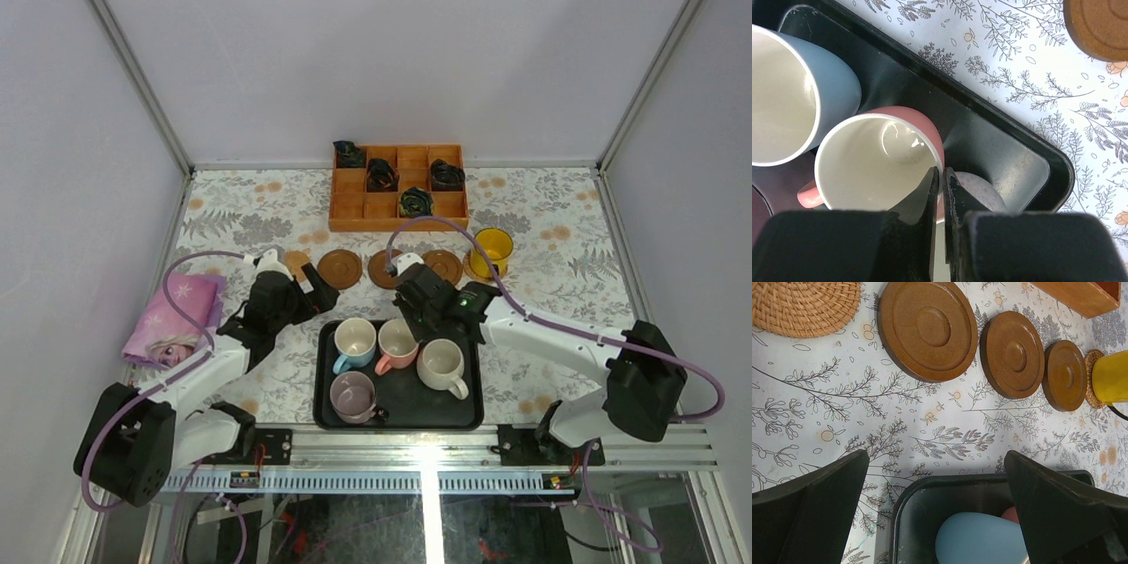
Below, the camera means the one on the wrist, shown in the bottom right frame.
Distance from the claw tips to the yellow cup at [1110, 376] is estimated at 0.36 m.
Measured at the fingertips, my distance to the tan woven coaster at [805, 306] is 0.15 m.
